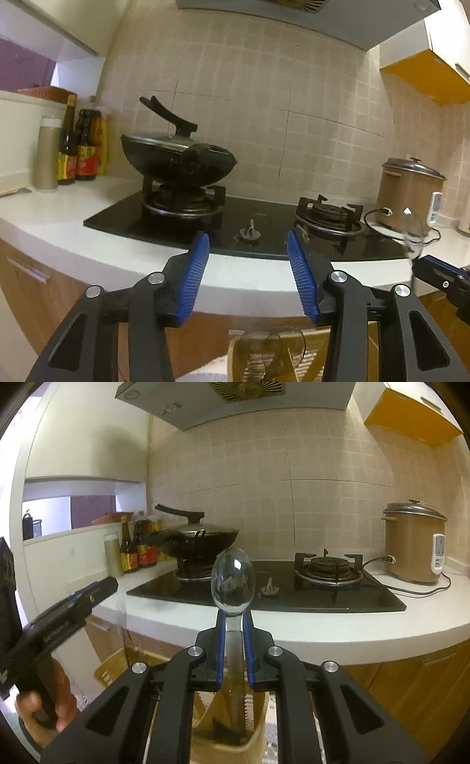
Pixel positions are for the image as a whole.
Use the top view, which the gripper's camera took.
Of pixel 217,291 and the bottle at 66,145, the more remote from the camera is the bottle at 66,145.
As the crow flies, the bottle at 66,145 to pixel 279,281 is 67.1 cm.
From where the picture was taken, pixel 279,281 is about 28.8 cm away.
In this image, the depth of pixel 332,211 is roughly 56.6 cm.
